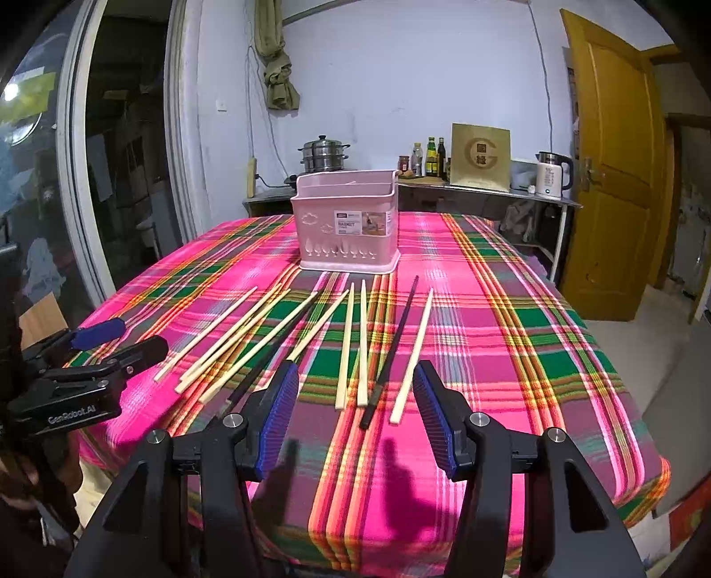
Identify whichever of the surface at (393,447) and the pink basket at pixel (347,222) lies farther from the camera. Tell me briefly. Answer: Farther: the pink basket at pixel (347,222)
Is it the surface at (555,378) or the surface at (185,150) that's farther from the camera? Tell me briefly. Answer: That's the surface at (185,150).
Tell me how far it is between the pink basket at pixel (347,222) and the surface at (555,378). A rough figure will do. Tell me briefly. Answer: I'd say 31 centimetres.
Of the surface at (209,86) and the surface at (285,355), which sits deeper in the scene? Tell me briefly. Answer: The surface at (209,86) is the more distant one.
From the camera, how far is the surface at (497,192)? A rough figure will do. Tell me briefly. Answer: The surface at (497,192) sits about 108 centimetres away.
The surface at (497,192) and the surface at (285,355): distance? A rough figure will do. Tell me briefly. Answer: It's about 124 centimetres.
Not the pixel distance, the real one: how far is the surface at (549,119) from the surface at (209,86)? A rough figure will do. Tell me briefly. Answer: Best guess: 199 centimetres.
How far off is the surface at (549,119) from whoever took this picture? A rough figure will do. Tell me briefly. Answer: Close to 111 centimetres.
